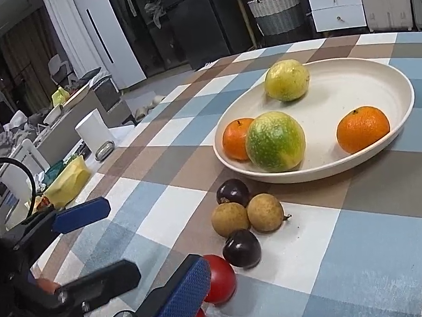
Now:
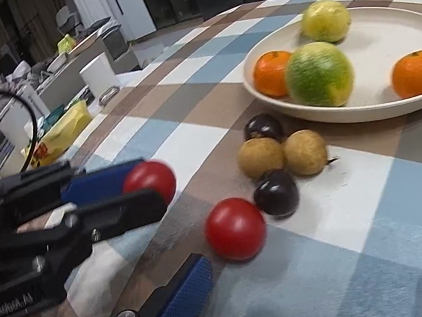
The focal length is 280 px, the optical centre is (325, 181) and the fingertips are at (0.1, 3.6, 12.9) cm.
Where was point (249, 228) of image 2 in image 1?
[221, 278]
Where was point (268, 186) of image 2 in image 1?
[233, 245]
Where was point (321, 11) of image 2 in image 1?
[280, 72]
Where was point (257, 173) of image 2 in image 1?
[226, 233]
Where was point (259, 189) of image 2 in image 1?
[227, 247]
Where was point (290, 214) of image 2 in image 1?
[254, 265]
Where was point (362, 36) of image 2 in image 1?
[321, 90]
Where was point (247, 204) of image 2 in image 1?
[219, 259]
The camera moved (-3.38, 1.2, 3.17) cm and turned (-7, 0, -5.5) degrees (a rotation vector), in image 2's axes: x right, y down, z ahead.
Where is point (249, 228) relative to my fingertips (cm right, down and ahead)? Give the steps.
Same point in image 1: (221, 278)
Lens distortion: too large to triangulate
Depth by eye ~ 13.6 cm
Right of the camera ~ -3.9 cm
Down from the camera ~ 2.4 cm
Offset = (right, down, depth) - fingertips = (-3.9, 2.4, 13.6) - (0.1, 3.6, 12.9) = (-4.0, -1.2, 0.7) cm
Between the fingers? maybe
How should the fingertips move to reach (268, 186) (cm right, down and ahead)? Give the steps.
Same point in image 1: (233, 245)
Lens distortion: too large to triangulate
Depth by eye ~ 15.0 cm
Right of the camera = (x - centre x) * depth / focal length = (268 - 325) * 15.0 / 280 = -3.1 cm
Down from the camera = (y - centre y) * depth / focal length = (186 - 181) * 15.0 / 280 = 0.3 cm
Offset = (right, down, depth) - fingertips = (-3.1, 0.3, 15.0) - (0.1, 3.6, 12.9) = (-3.2, -3.3, 2.1) cm
Between the fingers? no
